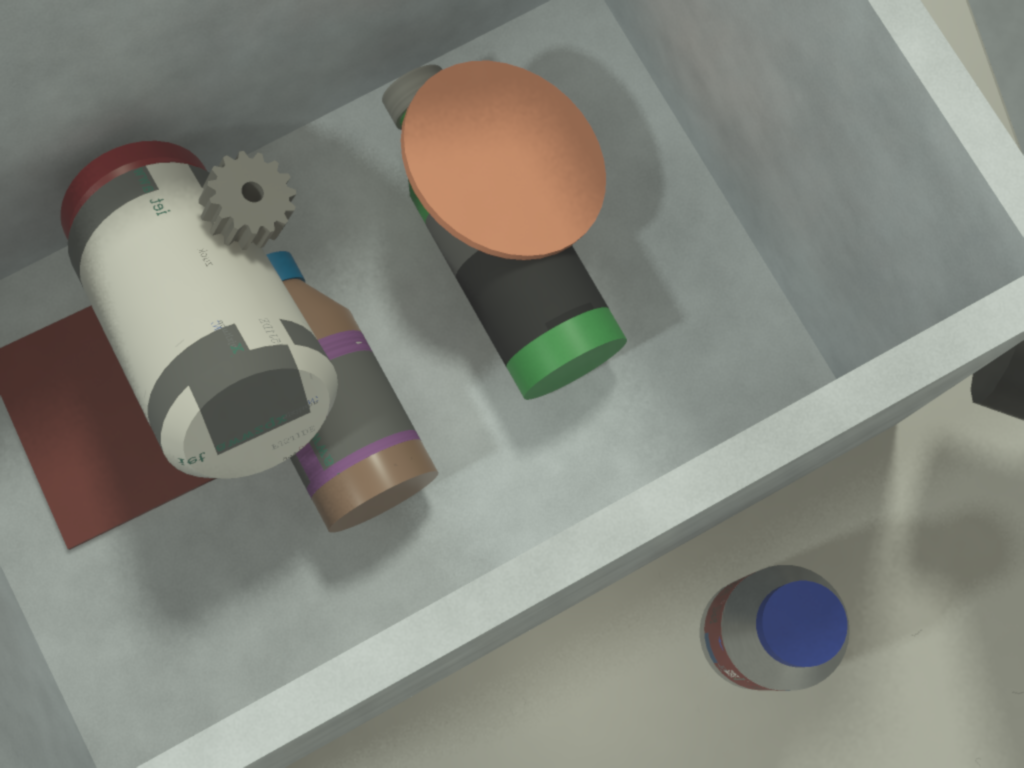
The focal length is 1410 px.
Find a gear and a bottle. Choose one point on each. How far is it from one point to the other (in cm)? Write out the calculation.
Gear: pixel (247, 200), depth ≈ 53.3 cm
Bottle: pixel (775, 630), depth ≈ 49.5 cm
Gap in the image plane ≈ 24.8 cm
Depth gap = 53.3 − 49.5 = 3.8 cm
Straight-line distance = √(gap in the image plane² + depth gap²) = √(24.8² + 3.8²) = 25.1 cm
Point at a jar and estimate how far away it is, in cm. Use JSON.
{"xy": [194, 316], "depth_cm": 49.7}
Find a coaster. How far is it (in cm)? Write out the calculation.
Pixel: (503, 160)
Opposite edges: (425, 82), (580, 237)
Span in pixels = √((580 − 425)² + (237 − 82)²) = 219 px
Real span ≈ 9.0 cm
Depth = focal length × real span / span in pixels = 1410 × 9.0 / 219 = 57.9 cm
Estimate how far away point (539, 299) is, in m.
0.571
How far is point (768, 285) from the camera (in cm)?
62.4
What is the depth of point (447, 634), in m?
0.378
